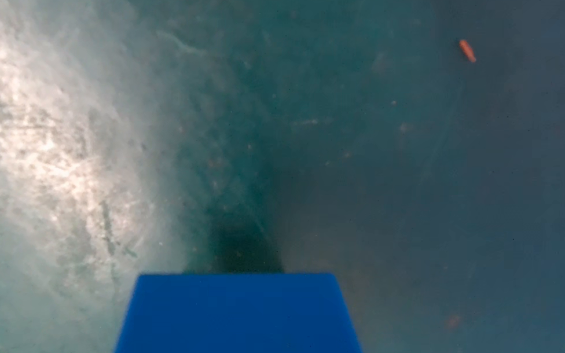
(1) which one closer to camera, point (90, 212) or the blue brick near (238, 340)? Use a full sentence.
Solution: Between point (90, 212) and the blue brick near (238, 340), the one more in the foreground is the blue brick near (238, 340).
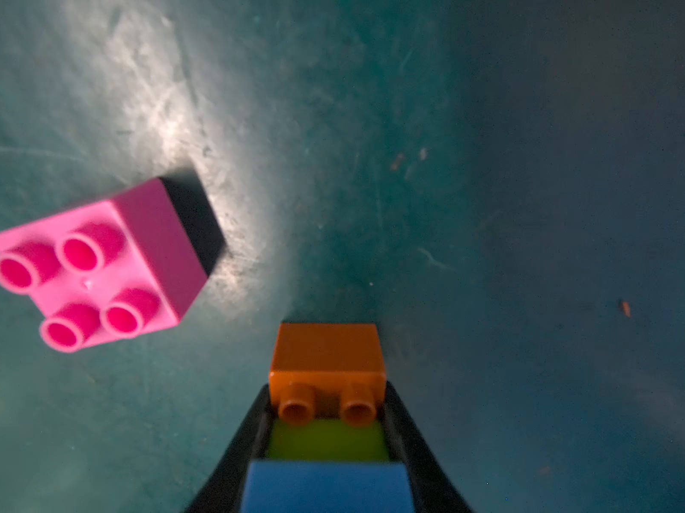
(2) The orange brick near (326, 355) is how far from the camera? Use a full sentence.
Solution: The distance between the lens and the orange brick near (326, 355) is 0.079 m.
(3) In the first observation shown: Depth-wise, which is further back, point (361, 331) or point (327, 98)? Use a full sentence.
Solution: Between point (361, 331) and point (327, 98), the more distant from the lens is point (361, 331).
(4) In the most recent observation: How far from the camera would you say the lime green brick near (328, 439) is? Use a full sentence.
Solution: The z-distance from the camera to the lime green brick near (328, 439) is 0.072 m.
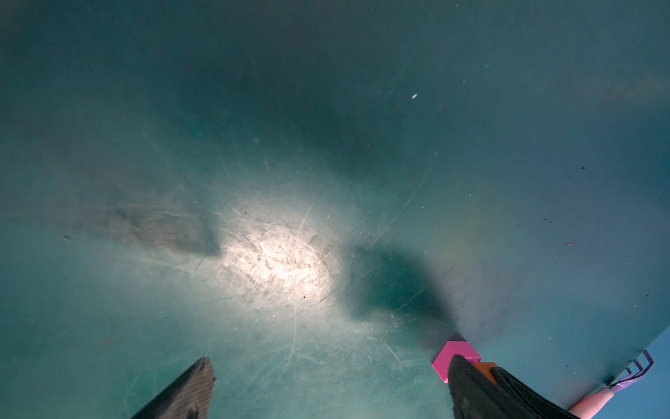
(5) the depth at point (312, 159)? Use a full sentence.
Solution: The range from the camera to point (312, 159) is 0.117 m.
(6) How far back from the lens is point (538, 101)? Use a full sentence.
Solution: The camera depth at point (538, 101) is 0.144 m.
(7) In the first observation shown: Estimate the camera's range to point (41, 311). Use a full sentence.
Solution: The depth of point (41, 311) is 0.098 m.
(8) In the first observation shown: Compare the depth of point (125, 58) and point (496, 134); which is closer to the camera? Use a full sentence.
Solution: Depth-wise, of point (125, 58) and point (496, 134), the nearer is point (125, 58).
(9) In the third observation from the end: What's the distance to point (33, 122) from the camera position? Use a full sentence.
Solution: Judging by eye, point (33, 122) is 0.081 m from the camera.
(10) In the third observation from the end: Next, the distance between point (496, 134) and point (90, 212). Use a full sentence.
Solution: The distance of point (496, 134) from point (90, 212) is about 0.103 m.
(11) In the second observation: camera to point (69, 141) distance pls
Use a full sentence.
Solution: Measured from the camera, point (69, 141) is 0.067 m away.
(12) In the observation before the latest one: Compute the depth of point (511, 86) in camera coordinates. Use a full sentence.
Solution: Point (511, 86) is at a depth of 0.070 m.
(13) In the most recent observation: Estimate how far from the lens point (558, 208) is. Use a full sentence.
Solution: The estimated depth of point (558, 208) from the camera is 0.194 m.
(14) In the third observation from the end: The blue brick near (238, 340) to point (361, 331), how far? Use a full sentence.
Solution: The 3D distance between the blue brick near (238, 340) and point (361, 331) comes to 0.069 m.
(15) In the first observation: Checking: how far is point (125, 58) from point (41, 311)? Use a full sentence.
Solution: The segment joining point (125, 58) and point (41, 311) has a length of 0.070 m.
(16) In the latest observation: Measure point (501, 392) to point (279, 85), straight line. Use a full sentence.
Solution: The distance separating point (501, 392) and point (279, 85) is roughly 0.130 m.
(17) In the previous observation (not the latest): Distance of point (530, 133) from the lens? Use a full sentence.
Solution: The distance between the lens and point (530, 133) is 0.075 m.
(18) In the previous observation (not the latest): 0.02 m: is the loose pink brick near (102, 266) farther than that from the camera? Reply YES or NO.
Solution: YES
